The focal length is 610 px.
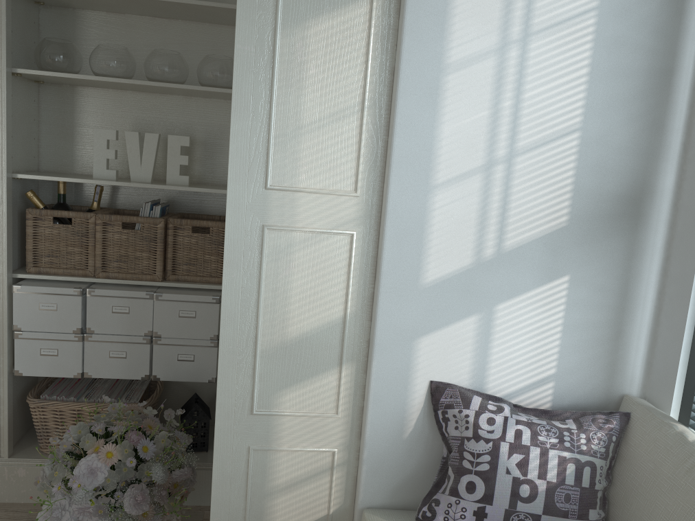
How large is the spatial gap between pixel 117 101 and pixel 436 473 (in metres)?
2.11

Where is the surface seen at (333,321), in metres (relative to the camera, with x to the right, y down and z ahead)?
(-0.04, 0.16, 1.63)

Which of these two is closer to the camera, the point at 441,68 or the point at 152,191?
the point at 441,68

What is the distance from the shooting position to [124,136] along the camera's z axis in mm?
2771

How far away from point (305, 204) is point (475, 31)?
0.60 metres

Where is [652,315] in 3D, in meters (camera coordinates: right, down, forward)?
(0.85, 0.15, 1.69)

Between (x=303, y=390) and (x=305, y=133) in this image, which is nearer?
(x=305, y=133)

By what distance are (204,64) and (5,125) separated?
2.63ft

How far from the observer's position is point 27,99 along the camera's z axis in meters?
2.58

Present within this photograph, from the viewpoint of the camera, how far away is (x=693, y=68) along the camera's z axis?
1585 mm

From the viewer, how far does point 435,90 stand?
1523 millimetres

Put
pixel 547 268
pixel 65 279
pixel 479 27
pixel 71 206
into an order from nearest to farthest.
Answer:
1. pixel 479 27
2. pixel 547 268
3. pixel 65 279
4. pixel 71 206

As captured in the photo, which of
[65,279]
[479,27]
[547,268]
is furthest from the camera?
[65,279]

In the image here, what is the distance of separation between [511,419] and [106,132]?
1.96 metres

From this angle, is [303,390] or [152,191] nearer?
[303,390]

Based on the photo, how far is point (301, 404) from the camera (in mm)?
1659

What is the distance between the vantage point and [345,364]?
1651 millimetres

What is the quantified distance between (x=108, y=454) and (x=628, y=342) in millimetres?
1657

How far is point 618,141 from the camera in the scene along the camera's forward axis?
159cm

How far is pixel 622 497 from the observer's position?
1.53 meters

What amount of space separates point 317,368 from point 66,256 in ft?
4.75

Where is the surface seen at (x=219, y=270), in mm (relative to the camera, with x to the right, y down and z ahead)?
(-554, 42, 2633)

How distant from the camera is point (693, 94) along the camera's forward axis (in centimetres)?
160
